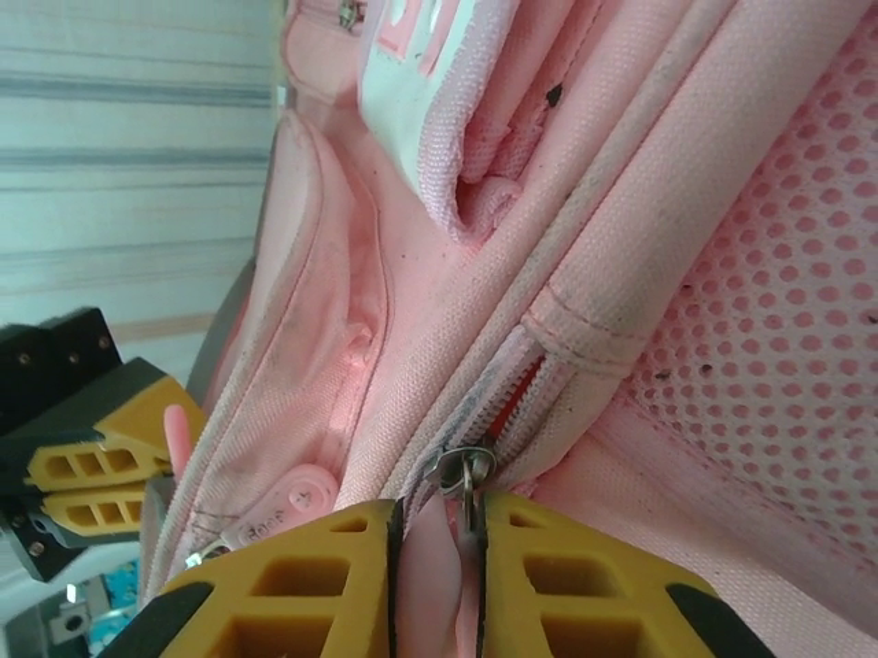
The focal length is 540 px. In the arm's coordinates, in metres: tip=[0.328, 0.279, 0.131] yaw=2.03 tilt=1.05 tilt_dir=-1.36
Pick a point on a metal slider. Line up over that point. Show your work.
Metal slider: at (469, 466)
Going straight down, the gripper lands at: (605, 473)
Gap right in the image: about 0.002 m
Gap up in the image: about 0.013 m
Image right, in the arm's axes = (cos(yaw), sin(yaw)) = (cos(2.03), sin(2.03)) = (-0.443, 0.896)
Image up, in the arm's axes = (-sin(yaw), cos(yaw)) = (-0.896, -0.443)
Move = gap right * image right + gap up * image up = 0.002 * (-0.443, 0.896) + 0.013 * (-0.896, -0.443) = (-0.013, -0.004) m
Goal = tip + move = (0.328, 0.279) + (-0.013, -0.004) = (0.315, 0.275) m
Distance to move = sqrt((-0.013)^2 + (-0.004)^2) = 0.014 m
Lined up before the move (within 0.02 m)? 0.014 < 0.02, so yes
